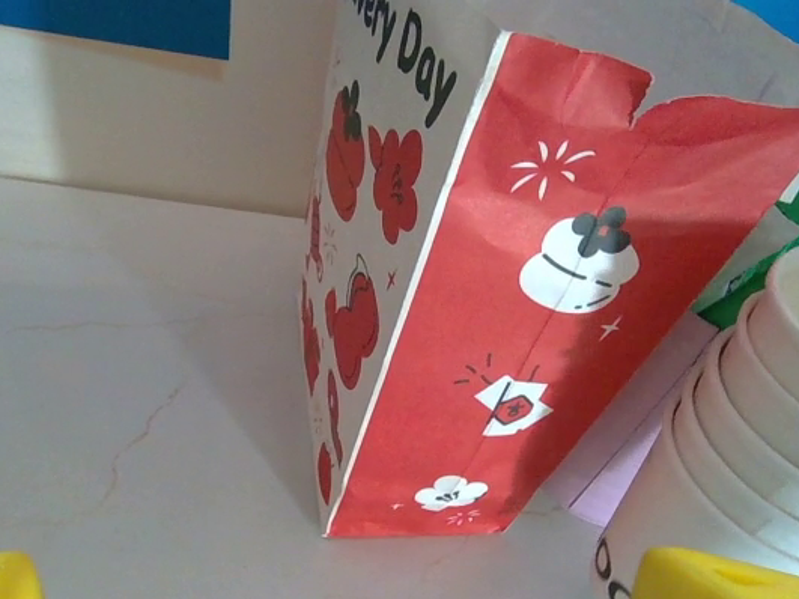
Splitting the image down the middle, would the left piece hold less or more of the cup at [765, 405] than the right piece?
less

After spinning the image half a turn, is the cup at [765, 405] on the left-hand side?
yes

